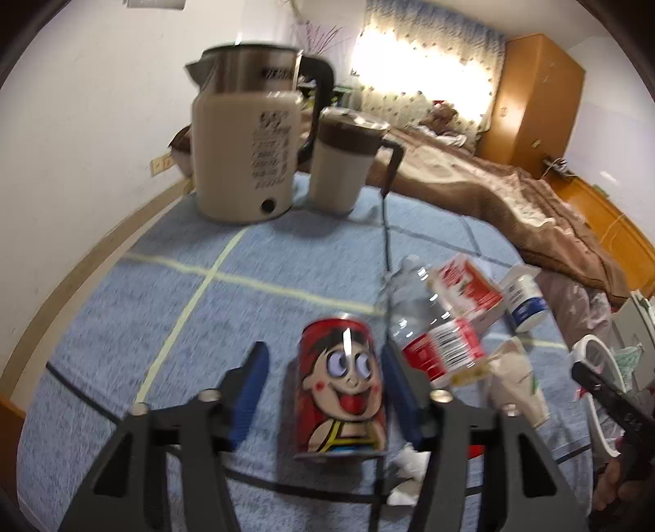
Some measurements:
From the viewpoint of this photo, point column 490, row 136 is 1.749 m away.
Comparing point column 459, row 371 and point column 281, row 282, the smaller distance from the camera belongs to point column 459, row 371.
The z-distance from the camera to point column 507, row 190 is 1.085 m.
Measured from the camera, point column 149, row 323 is 0.168 m away.
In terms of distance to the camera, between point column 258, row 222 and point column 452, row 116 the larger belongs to point column 452, row 116.
